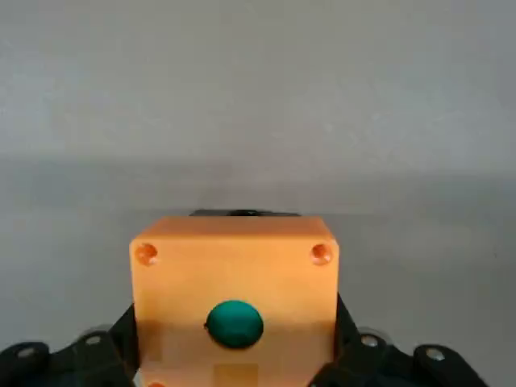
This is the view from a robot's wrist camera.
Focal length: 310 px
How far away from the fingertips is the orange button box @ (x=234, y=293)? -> The orange button box @ (x=234, y=293) is 4.2 centimeters away.
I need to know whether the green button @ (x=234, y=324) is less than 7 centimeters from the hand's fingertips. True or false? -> true
